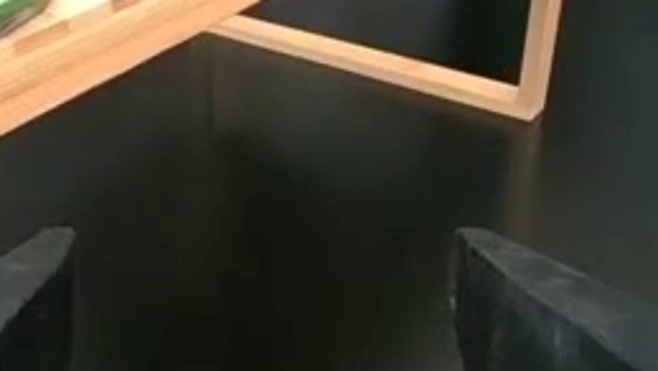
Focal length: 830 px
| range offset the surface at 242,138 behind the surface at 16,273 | 36.1 centimetres |
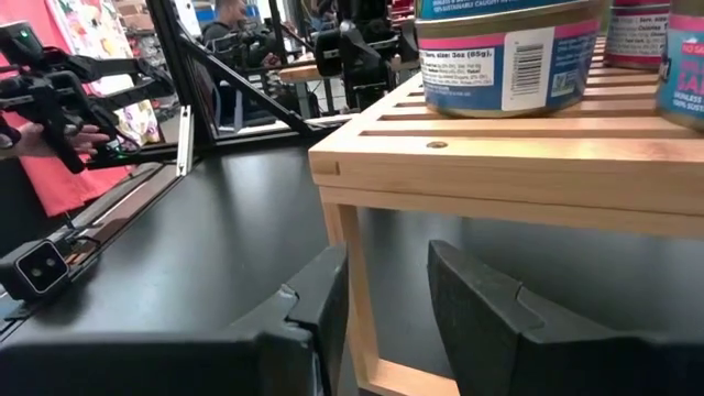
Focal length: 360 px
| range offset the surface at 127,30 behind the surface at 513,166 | 273.2 centimetres |
